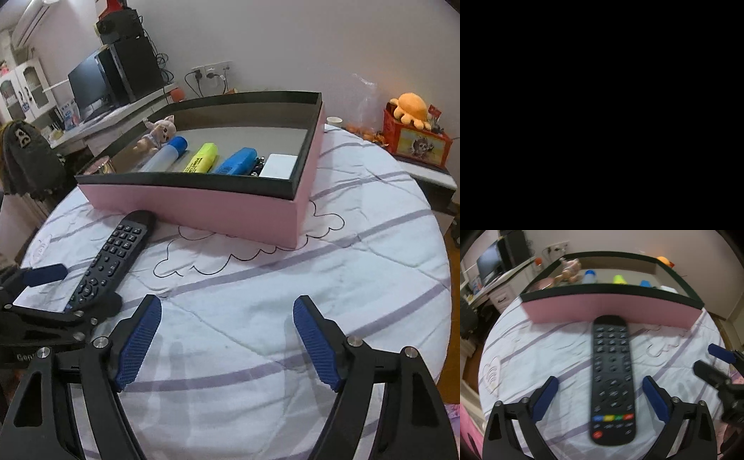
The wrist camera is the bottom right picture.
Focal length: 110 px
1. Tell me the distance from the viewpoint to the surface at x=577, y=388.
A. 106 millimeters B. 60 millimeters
A
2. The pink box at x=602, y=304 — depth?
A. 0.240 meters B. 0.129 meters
B
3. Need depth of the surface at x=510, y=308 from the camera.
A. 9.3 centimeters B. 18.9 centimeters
B
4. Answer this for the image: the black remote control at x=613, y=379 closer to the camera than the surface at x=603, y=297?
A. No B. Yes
B
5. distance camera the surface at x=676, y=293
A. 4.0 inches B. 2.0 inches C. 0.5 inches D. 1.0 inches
A
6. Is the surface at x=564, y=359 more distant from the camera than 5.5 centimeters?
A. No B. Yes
B
